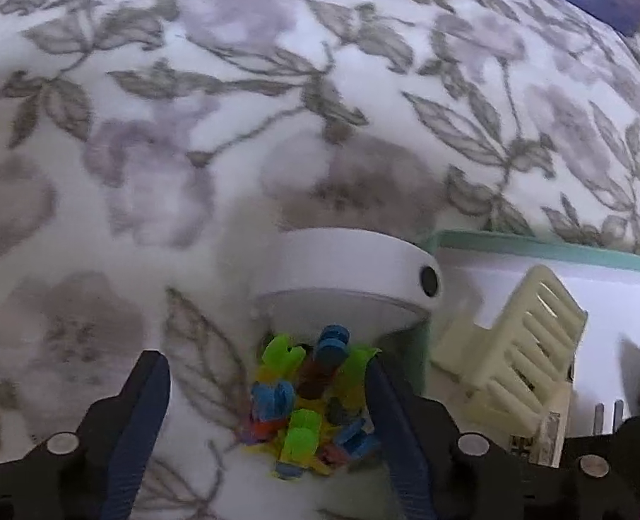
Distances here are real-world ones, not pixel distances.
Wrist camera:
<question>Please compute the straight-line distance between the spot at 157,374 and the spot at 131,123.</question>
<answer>Roughly 11.4 cm.</answer>
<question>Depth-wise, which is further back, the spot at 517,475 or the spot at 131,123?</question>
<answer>The spot at 131,123.</answer>
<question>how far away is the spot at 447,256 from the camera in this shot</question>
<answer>Roughly 16.7 cm.</answer>
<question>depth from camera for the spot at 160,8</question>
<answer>Roughly 17.5 cm.</answer>
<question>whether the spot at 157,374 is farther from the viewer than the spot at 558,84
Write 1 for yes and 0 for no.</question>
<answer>0</answer>
